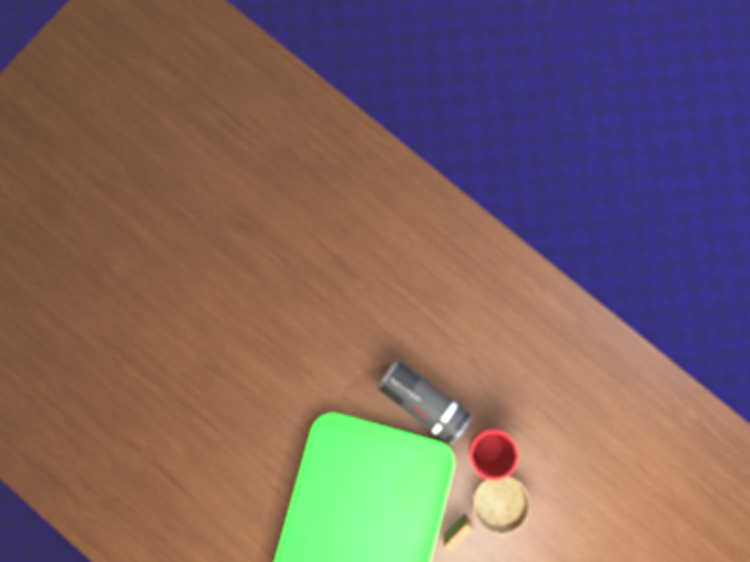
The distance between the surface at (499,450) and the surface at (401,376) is 18 cm.
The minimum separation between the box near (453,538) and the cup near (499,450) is 7 cm.
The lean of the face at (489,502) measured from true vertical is 90°.
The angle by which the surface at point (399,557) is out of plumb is 90°.
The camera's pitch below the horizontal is 82°.
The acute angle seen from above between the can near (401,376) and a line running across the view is 37°.
